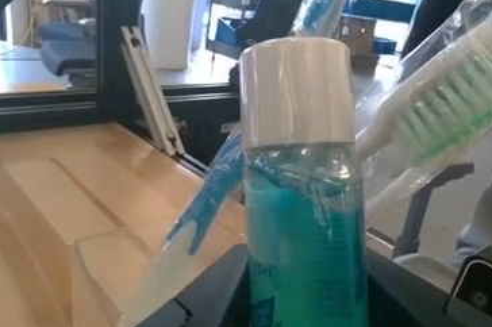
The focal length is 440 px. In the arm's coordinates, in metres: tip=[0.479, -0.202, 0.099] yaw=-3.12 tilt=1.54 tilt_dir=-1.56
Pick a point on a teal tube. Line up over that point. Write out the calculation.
Teal tube: pixel (300, 202)
Going straight down, the gripper lands at: (301, 254)
Error right in the image ~ -0.006 m
Error up in the image ~ -0.021 m (as if seen from straight overhead; perspective puts the point's pixel above the landing spot)
Image right, in the arm's axes = (cos(yaw), sin(yaw)) = (cos(-3.12), sin(-3.12)) = (-1.000, -0.022)
Image up, in the arm's axes = (-sin(yaw), cos(yaw)) = (0.022, -1.000)
Move = error right * image right + error up * image up = -0.006 * (-1.000, -0.022) + (-0.021) * (0.022, -1.000) = (0.006, 0.021) m
Target = tip + move = (0.479, -0.202) + (0.006, 0.021) = (0.485, -0.181) m
Distance to move = sqrt(0.006**2 + 0.021**2) = 0.022 m
Lined up before moving (within 0.02 m)? 0.022 >= 0.02, so no
